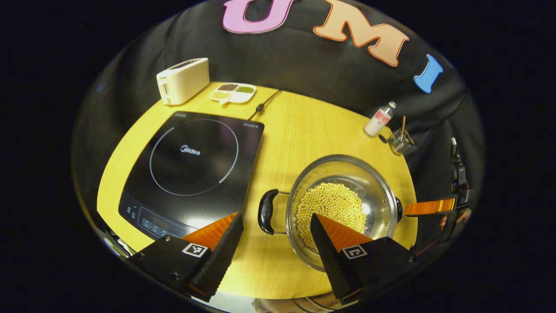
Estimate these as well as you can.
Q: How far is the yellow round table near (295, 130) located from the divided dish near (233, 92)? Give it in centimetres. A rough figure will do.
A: 28
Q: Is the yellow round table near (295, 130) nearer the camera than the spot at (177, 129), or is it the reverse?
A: spot at (177, 129)
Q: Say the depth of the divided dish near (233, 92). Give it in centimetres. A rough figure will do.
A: 42
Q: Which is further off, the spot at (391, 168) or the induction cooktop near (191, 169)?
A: spot at (391, 168)
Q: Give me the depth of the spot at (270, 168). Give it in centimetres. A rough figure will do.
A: 30
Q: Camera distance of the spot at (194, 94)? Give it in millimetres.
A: 381
